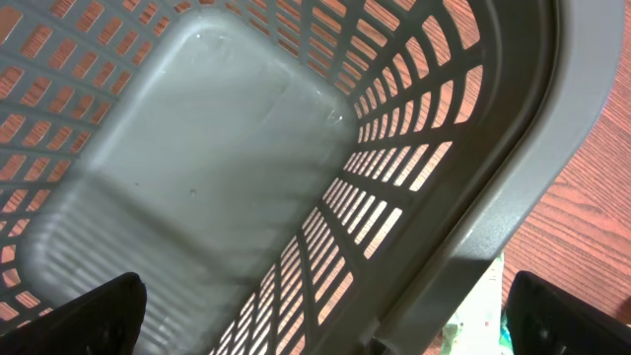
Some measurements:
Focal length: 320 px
**Question:** Give me the depth of the spot at <501, 109>.
**Answer:** Approximately 11.0 cm.

**Question:** What distance separates the spot at <320, 77> from the camera?
**Answer:** Looks like 33.2 cm.

**Question:** Compute the depth of the spot at <96, 150> in camera coordinates.
**Answer:** Roughly 33.7 cm.

**Question:** Estimate the distance that separates the spot at <321, 195> and the spot at <118, 78>.
**Answer:** approx 23.5 cm

**Question:** i need the depth for the spot at <298, 96>
**Answer:** The depth is 34.4 cm.

